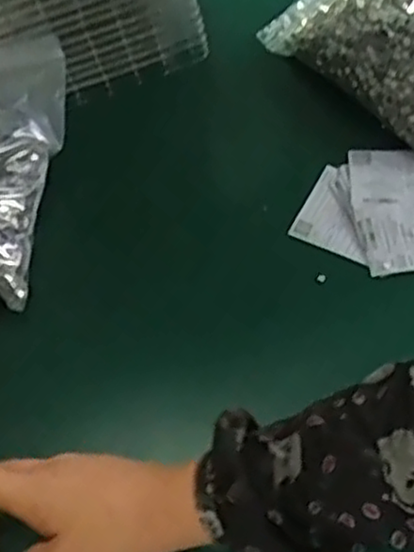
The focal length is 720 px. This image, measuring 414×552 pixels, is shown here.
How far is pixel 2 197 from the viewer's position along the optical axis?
21.82 inches

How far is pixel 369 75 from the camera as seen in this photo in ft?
1.973

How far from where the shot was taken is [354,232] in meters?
0.564

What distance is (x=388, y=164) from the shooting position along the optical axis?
0.590 m

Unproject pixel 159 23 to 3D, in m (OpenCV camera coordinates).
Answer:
(-0.041, -0.225, 0.649)

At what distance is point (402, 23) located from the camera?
594 mm

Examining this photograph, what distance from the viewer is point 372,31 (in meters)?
0.608

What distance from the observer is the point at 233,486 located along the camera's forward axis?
0.330 meters

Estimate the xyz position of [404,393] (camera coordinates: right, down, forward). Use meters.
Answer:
(0.088, 0.052, 0.316)

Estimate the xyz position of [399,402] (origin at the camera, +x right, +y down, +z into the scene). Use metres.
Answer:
(0.086, 0.056, 0.315)

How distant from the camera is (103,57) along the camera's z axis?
643 mm

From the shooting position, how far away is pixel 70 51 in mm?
624
